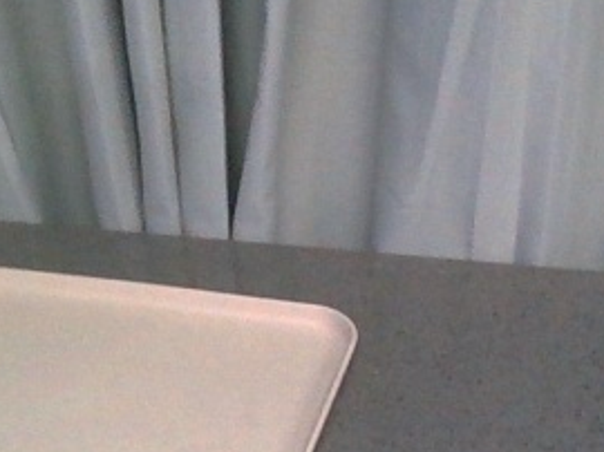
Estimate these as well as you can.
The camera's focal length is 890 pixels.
- point (x=549, y=204) depth value: 62.4 cm
- point (x=227, y=242) depth beyond point (x=571, y=104): 10.5 cm
- proximity winner point (x=363, y=1) vs point (x=146, y=173): Point (x=363, y=1)
- viewer distance to point (x=296, y=193): 68.3 cm
- point (x=144, y=238) camera depth: 71.2 cm
